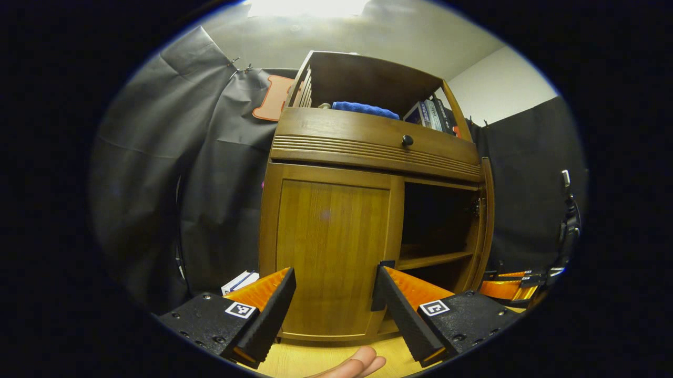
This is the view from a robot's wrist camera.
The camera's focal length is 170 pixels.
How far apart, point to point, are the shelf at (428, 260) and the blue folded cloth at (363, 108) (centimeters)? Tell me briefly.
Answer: Just about 43.1 cm.
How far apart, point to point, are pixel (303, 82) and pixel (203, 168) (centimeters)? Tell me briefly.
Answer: Just about 48.5 cm.
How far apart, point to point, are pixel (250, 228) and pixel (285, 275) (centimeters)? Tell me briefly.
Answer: Just about 53.1 cm.
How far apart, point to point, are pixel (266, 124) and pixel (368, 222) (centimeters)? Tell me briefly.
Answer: Just about 60.6 cm.
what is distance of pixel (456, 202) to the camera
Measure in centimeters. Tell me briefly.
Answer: 42.3 cm or so.
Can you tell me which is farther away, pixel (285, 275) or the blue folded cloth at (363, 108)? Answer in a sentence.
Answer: The more distant is the blue folded cloth at (363, 108).
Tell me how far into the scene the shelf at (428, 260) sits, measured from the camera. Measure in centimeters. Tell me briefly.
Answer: 31.6 cm.
